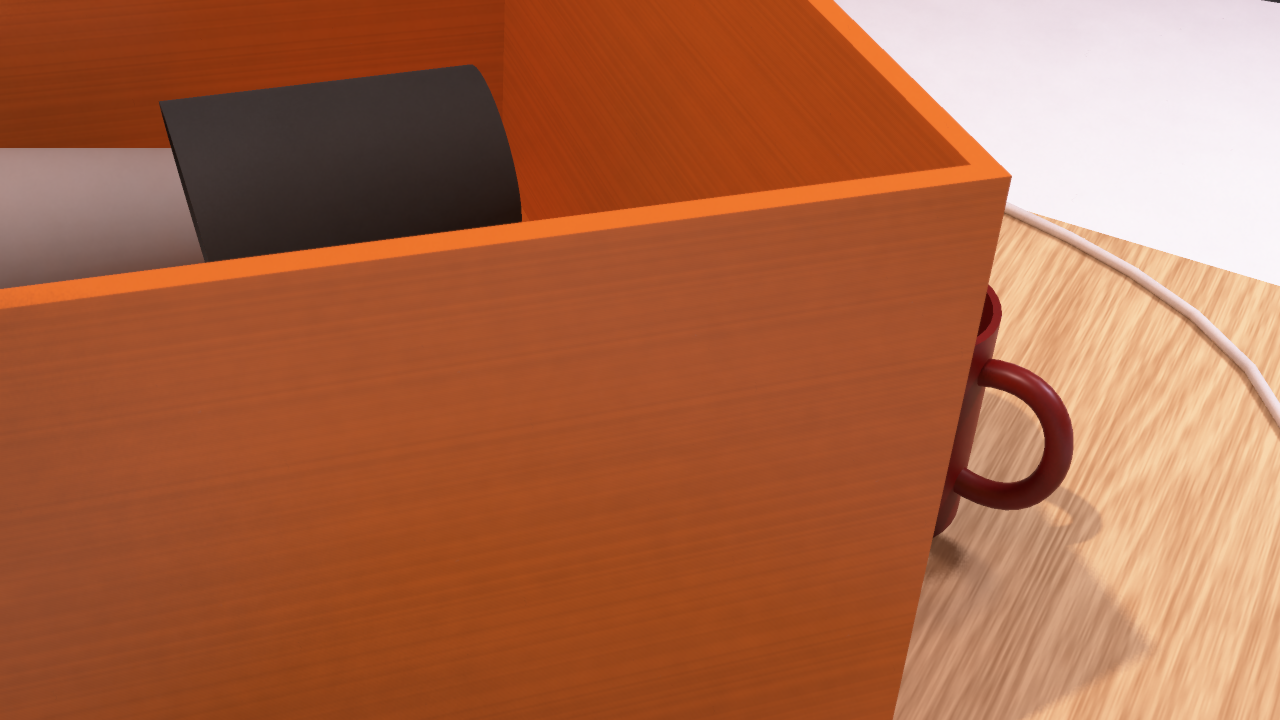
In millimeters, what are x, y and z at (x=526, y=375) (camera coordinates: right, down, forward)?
(-25, 3, 387)

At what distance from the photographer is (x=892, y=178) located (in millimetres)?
397

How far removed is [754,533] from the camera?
44.3cm

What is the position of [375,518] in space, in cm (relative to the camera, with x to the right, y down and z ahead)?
(-6.1, 3.6, 39.6)

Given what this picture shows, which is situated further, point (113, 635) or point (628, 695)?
point (628, 695)

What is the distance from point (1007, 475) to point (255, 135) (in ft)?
1.022

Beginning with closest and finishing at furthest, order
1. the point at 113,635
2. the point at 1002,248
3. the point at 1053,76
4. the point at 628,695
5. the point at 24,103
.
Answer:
the point at 113,635 → the point at 628,695 → the point at 24,103 → the point at 1002,248 → the point at 1053,76

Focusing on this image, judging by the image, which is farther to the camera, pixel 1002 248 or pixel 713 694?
pixel 1002 248

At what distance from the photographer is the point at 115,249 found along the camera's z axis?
2.145 feet

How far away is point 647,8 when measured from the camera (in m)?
0.598

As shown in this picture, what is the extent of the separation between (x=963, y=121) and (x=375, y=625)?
57.2 cm

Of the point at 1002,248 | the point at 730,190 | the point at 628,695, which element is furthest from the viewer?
the point at 1002,248

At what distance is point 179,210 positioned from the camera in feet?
2.174

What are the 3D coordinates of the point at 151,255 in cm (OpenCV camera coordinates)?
(-18.7, -4.0, 66.1)

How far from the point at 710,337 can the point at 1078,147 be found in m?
0.541

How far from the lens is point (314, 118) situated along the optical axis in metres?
0.548

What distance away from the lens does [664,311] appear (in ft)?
1.279

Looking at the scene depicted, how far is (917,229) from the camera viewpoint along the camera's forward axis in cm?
40.2

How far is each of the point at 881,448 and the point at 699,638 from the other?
0.071m

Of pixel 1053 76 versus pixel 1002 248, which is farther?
pixel 1053 76

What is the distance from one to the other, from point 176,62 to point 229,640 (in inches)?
15.64

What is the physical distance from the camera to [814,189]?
1.283 feet

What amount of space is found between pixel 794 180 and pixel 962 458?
6.33 inches
